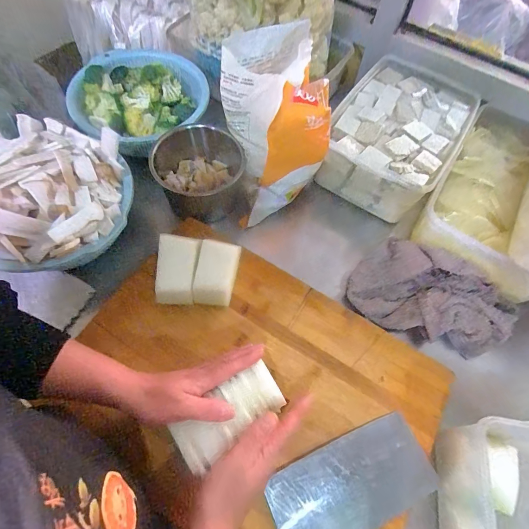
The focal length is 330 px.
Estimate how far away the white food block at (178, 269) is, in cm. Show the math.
Edges: (181, 236), (171, 305)
Physical span: about 9.2 cm
Span in the image = sqrt((181 - 171)^2 + (305 - 236)^2) = 70 px
Distance from the camera = focal length * physical span / span in the image = 330 * 9.2 / 70 = 43.4 cm
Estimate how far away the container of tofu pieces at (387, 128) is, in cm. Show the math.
Edges: (430, 70), (352, 204)
Physical span: about 26.8 cm
Span in the image = sqrt((430 - 352)^2 + (204 - 70)^2) = 155 px
Distance from the camera = focal length * physical span / span in the image = 330 * 26.8 / 155 = 57.1 cm
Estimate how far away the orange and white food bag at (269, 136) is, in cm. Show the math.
Edges: (250, 29), (288, 204)
Physical span: about 25.5 cm
Span in the image = sqrt((288 - 250)^2 + (204 - 29)^2) = 179 px
Distance from the camera = focal length * physical span / span in the image = 330 * 25.5 / 179 = 47.0 cm
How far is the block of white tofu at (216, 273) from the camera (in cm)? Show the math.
Edges: (222, 242), (209, 305)
Physical span: about 8.6 cm
Span in the image = sqrt((222 - 209)^2 + (305 - 242)^2) = 64 px
Distance from the camera = focal length * physical span / span in the image = 330 * 8.6 / 64 = 44.3 cm
